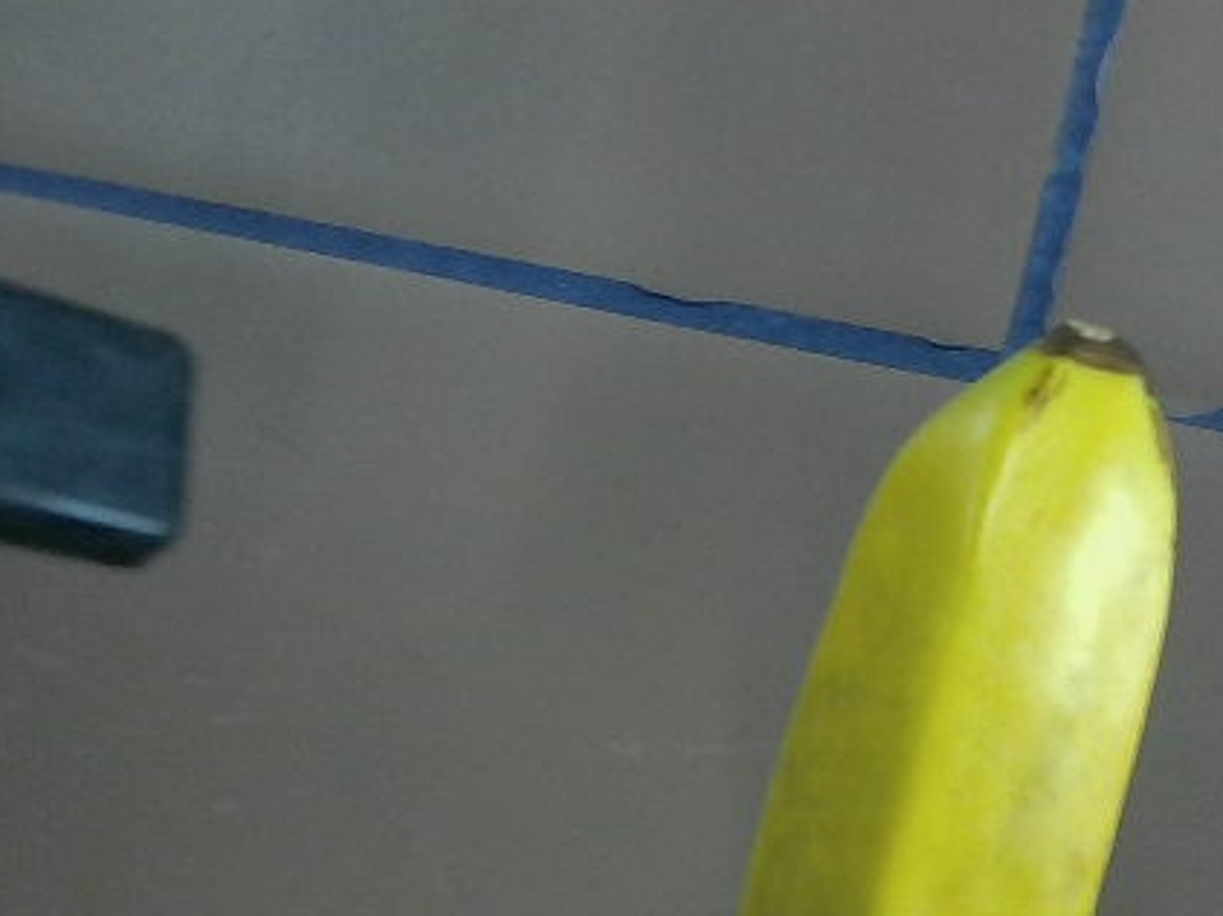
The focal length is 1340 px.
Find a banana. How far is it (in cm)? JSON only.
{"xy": [957, 755], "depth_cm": 12.0}
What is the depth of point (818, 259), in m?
0.374
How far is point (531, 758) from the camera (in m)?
0.361
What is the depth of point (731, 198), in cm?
38.5
